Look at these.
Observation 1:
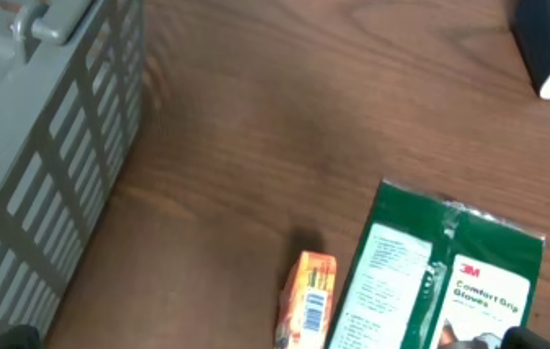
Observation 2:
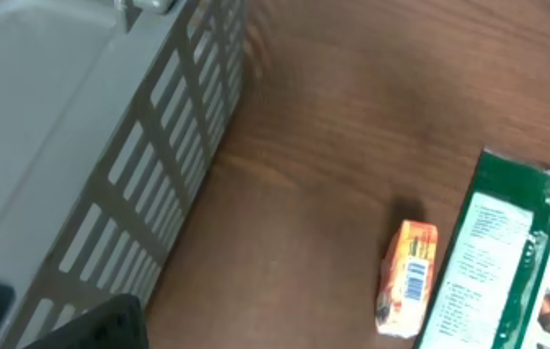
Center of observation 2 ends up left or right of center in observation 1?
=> left
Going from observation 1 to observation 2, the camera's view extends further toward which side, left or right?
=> left
